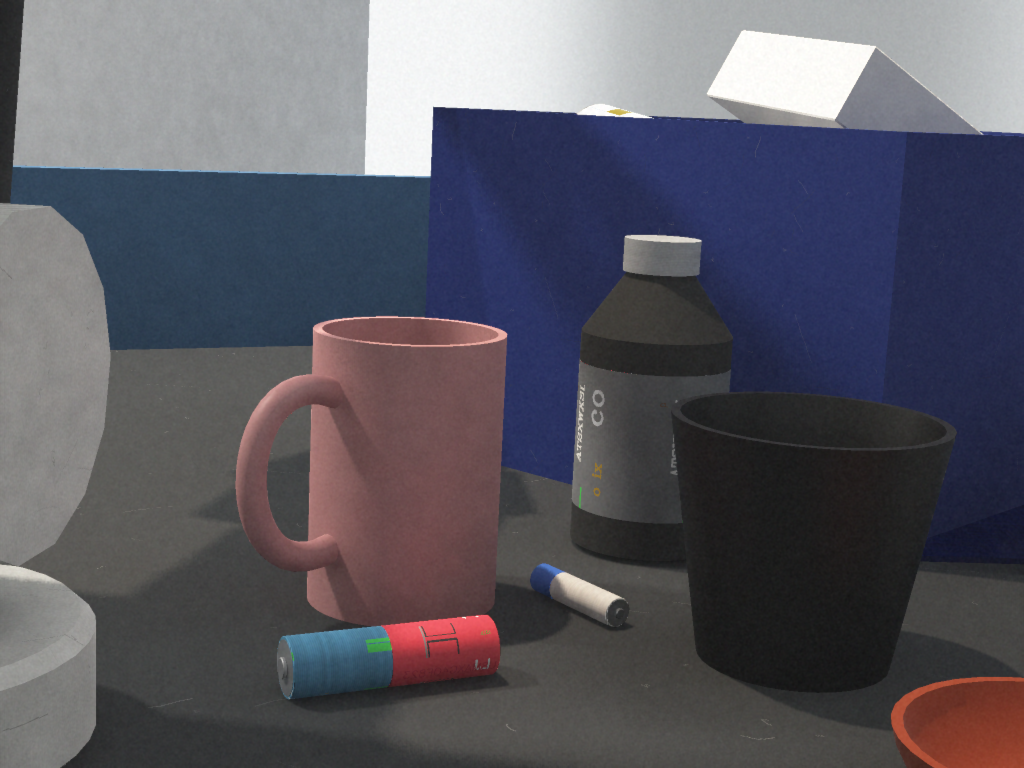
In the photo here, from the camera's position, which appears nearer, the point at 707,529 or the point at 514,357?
the point at 707,529

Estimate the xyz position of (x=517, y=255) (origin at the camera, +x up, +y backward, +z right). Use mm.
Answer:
(61, -722, 3)

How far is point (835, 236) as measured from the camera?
0.602m

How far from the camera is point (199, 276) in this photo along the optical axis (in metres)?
1.057

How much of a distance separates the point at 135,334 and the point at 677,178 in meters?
0.516

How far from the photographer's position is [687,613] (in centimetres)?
53.8

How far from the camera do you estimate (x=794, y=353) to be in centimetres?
62.1

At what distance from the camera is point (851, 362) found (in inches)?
23.73

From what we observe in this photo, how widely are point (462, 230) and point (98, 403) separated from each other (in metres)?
0.352

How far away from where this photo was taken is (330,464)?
509mm

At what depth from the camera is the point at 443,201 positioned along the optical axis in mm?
753

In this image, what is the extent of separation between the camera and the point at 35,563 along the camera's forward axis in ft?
1.833

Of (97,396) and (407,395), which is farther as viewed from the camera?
(407,395)

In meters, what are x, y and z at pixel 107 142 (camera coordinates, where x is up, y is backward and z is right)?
(0.700, -4.428, -1.173)

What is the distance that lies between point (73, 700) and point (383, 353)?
0.508 ft

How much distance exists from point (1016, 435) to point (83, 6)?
3998 mm

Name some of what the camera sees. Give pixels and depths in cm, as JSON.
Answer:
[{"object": "cup", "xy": [804, 531], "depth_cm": 45.2}, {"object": "battery", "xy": [580, 595], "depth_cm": 52.8}]

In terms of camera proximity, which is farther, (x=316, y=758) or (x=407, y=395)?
(x=407, y=395)
